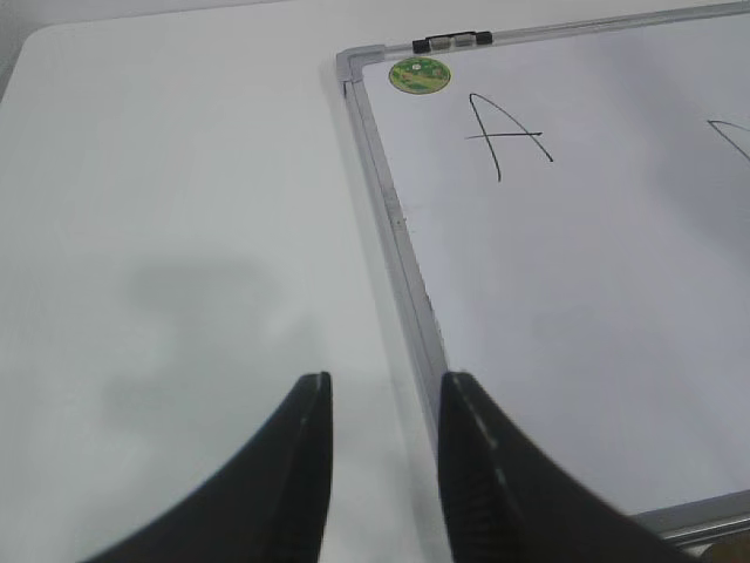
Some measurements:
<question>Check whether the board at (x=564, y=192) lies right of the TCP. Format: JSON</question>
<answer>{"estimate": true}</answer>
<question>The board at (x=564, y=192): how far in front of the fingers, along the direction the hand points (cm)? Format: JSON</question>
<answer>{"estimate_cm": 35.6}</answer>
